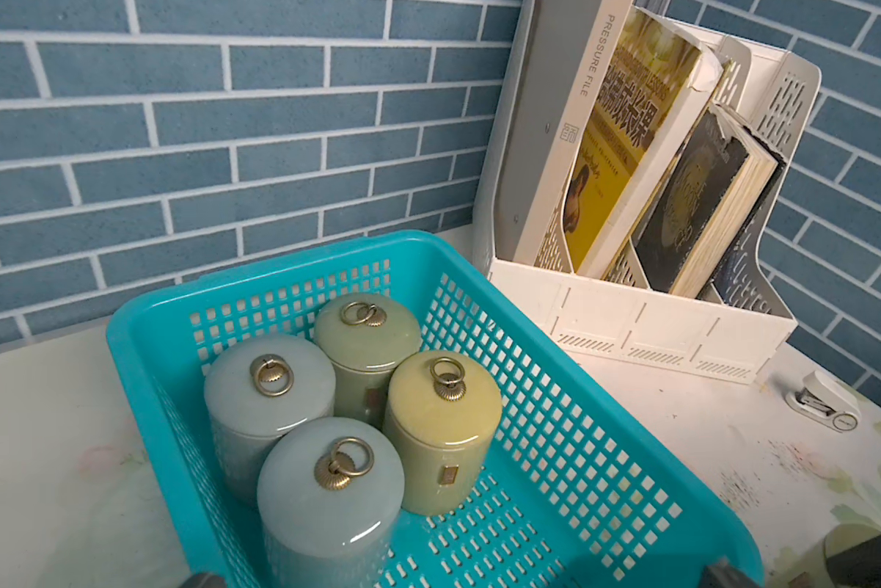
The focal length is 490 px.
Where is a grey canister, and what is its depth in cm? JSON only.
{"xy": [333, 472], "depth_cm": 26.7}
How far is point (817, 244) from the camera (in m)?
0.638
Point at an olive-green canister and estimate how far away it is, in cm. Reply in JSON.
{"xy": [367, 328], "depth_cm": 36.0}
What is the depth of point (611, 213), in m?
0.519
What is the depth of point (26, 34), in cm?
32.6
